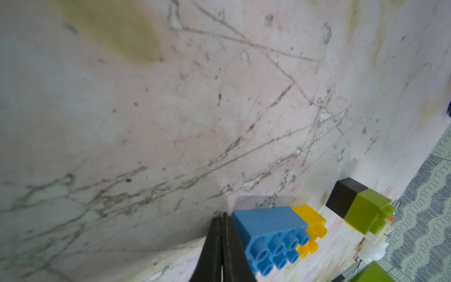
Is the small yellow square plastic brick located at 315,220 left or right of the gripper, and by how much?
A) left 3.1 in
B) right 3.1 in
B) right 3.1 in
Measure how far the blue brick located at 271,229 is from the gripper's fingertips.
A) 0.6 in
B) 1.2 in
B) 1.2 in
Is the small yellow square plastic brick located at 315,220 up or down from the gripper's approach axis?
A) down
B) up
A) down
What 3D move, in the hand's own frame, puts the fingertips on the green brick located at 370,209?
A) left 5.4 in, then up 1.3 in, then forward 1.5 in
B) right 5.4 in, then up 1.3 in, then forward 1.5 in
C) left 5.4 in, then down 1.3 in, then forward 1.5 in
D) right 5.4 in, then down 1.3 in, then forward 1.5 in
D) right 5.4 in, then down 1.3 in, then forward 1.5 in
